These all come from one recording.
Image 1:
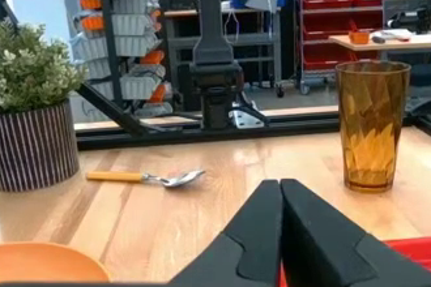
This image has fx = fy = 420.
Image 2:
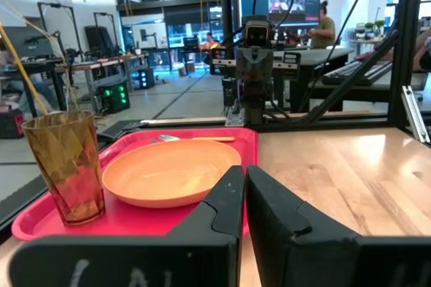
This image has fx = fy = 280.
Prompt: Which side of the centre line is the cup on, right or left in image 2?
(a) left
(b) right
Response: a

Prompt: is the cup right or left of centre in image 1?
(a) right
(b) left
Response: a

